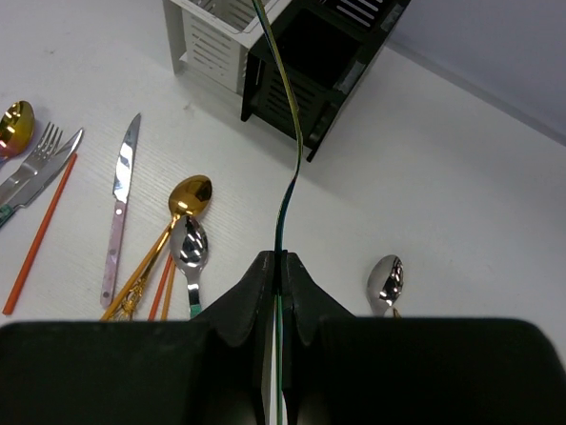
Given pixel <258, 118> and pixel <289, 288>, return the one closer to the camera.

It's pixel <289, 288>.

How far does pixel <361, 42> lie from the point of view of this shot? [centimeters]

I'd estimate 39.2 cm.

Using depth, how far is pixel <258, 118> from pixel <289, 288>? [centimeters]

Straight line: 41.7 cm.

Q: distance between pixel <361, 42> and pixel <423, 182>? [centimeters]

~20.6 cm

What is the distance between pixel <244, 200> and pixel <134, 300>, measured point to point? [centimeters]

Straight line: 16.5 cm.

